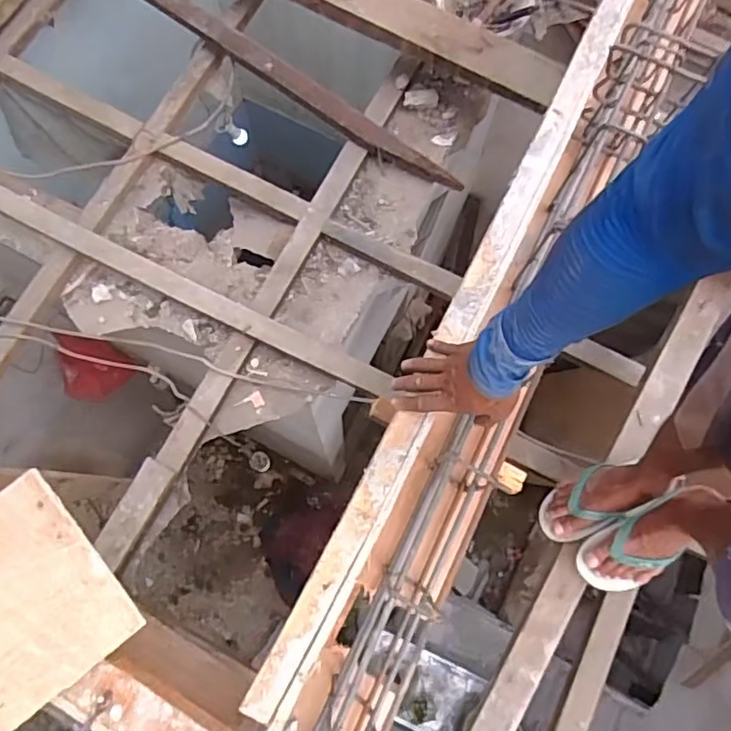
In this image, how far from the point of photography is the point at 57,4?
1.745 m

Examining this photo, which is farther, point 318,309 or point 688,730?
point 688,730

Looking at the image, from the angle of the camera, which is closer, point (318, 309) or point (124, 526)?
point (124, 526)

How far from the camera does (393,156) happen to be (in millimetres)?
1533

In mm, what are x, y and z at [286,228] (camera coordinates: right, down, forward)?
(-202, -352, 1518)

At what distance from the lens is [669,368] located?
1.209 metres

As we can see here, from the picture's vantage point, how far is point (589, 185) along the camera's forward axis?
3.580 ft

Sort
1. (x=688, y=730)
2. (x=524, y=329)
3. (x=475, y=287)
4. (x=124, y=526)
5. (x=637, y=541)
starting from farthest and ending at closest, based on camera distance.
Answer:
(x=688, y=730) > (x=124, y=526) > (x=637, y=541) > (x=475, y=287) > (x=524, y=329)

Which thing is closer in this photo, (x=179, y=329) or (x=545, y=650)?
(x=545, y=650)

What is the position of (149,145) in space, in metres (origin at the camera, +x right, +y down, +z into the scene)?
(-0.568, -0.582, 1.552)

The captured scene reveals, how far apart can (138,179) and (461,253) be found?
1.699m

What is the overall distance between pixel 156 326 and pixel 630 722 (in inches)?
73.63

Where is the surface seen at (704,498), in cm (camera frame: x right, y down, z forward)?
(58.0, 22.5, 104.3)

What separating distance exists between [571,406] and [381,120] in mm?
869

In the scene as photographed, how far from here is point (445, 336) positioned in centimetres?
77.8

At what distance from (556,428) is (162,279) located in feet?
3.257

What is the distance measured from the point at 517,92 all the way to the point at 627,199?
1.161 meters

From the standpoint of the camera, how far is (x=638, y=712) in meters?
1.960

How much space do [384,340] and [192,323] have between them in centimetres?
160.2

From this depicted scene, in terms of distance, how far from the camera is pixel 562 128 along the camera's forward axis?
848mm

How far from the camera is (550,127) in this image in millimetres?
853

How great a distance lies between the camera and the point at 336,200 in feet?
4.968

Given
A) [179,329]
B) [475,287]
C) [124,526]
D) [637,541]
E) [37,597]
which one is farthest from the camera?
[179,329]
